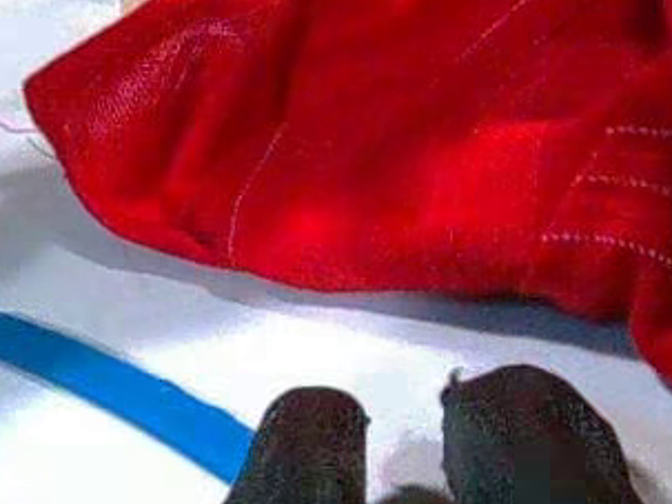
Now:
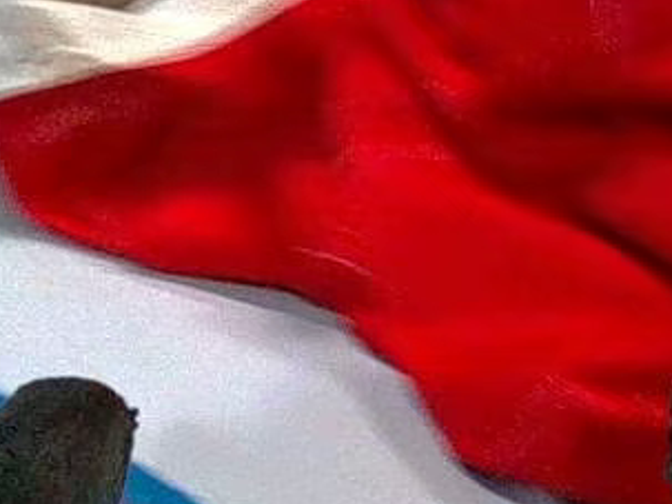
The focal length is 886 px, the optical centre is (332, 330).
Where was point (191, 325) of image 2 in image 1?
[357, 388]
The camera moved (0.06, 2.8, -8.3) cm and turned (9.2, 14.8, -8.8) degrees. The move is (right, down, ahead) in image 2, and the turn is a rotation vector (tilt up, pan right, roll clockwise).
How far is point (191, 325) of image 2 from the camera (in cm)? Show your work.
Match in image 1: (357, 388)
Lens distortion: small
Corrected for the turn = (357, 388) rotated by (-9.2, -14.8, 8.8) degrees = (101, 523)
Disparity in y = 523 − 325 = 198 px
Pixels from centre = 523 − 330 = 193 px
Depth = (focal length × move down − pixels from centre × move ahead) / disparity = (886 × 2.8 − 193 × (-8.3)) / 198 = (2480.8 − (-1601.9)) / 198 = 4082.7 / 198 = 20.6 cm
